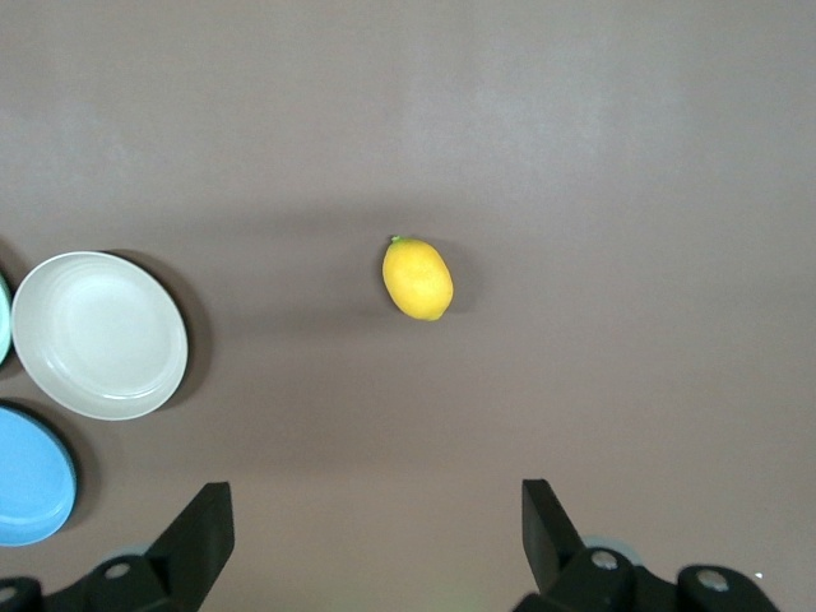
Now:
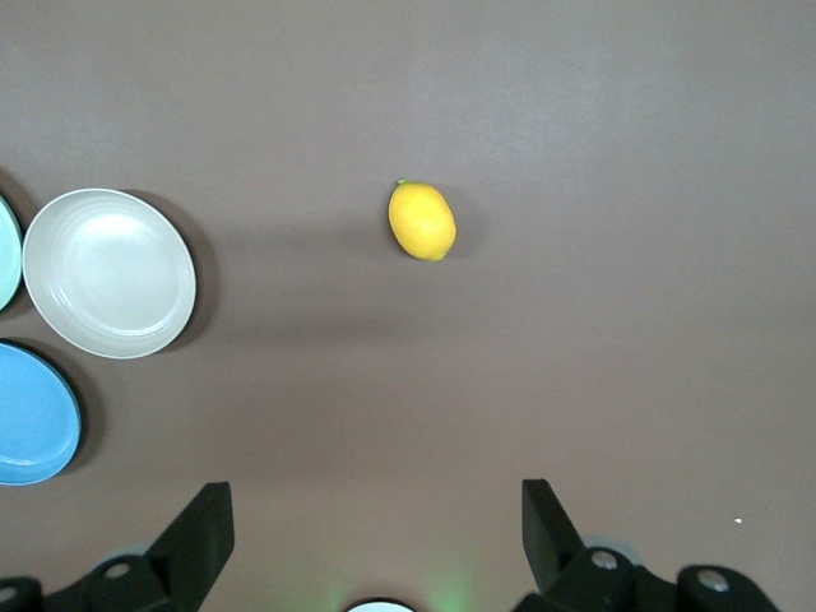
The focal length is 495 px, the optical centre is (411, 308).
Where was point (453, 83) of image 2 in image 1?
[447, 135]
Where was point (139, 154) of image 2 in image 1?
[127, 214]
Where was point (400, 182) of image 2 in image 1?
[394, 240]
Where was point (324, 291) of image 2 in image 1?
[320, 348]
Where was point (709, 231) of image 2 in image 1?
[721, 280]
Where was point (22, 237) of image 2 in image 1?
[11, 301]
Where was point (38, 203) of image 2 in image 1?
[28, 265]
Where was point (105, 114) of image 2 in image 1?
[91, 174]
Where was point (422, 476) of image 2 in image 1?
[426, 531]
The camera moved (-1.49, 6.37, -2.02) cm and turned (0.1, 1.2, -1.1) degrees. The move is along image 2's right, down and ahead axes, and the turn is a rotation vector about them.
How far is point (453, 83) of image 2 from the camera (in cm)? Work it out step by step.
Match in image 1: (447, 135)
Lens distortion: small
Corrected for the turn = (447, 135) rotated by (-0.1, -1.2, 1.1) degrees = (440, 137)
Shift in y = 137 − 83 = 54 px
Pixels from centre = 137 − 308 = -171 px
Depth = (focal length × move down − pixels from centre × move ahead) / shift = (495 × 6.37 − (-171) × (-2.02)) / 54 = (3153.15 − 345.42) / 54 = 2807.73 / 54 = 52.0 cm
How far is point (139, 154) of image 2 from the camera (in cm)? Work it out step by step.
Match in image 1: (127, 214)
Lens distortion: small
Corrected for the turn = (127, 214) rotated by (-0.1, -1.2, 1.1) degrees = (115, 208)
Shift in y = 208 − 154 = 54 px
Pixels from centre = 208 − 308 = -100 px
Depth = (focal length × move down − pixels from centre × move ahead) / shift = (495 × 6.37 − (-100) × (-2.02)) / 54 = (3153.15 − 202) / 54 = 2951.15 / 54 = 54.7 cm
